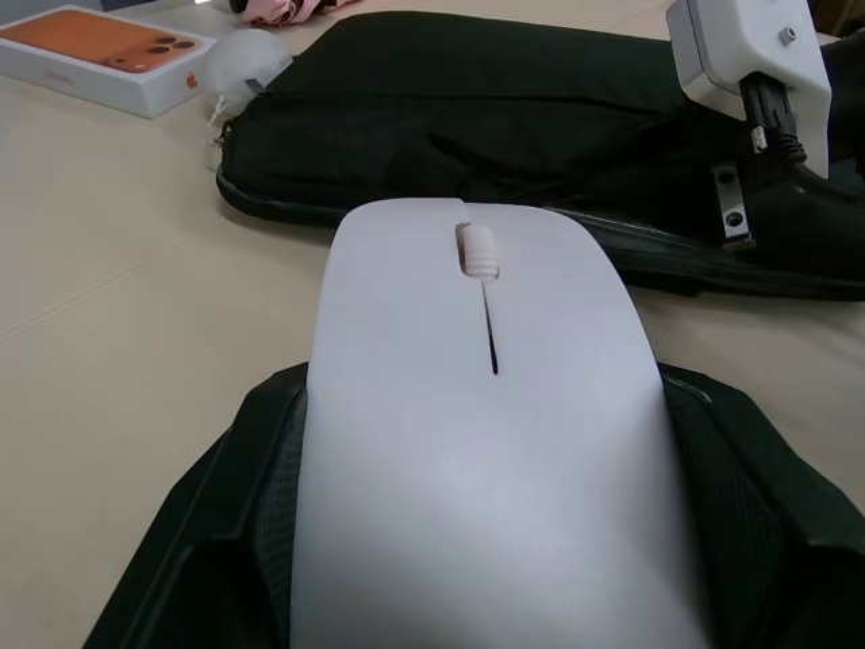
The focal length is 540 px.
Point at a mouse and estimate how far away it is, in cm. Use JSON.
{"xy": [493, 496], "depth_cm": 6.7}
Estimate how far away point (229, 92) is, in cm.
35.0
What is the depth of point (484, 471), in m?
0.068
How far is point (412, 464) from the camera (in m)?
0.068
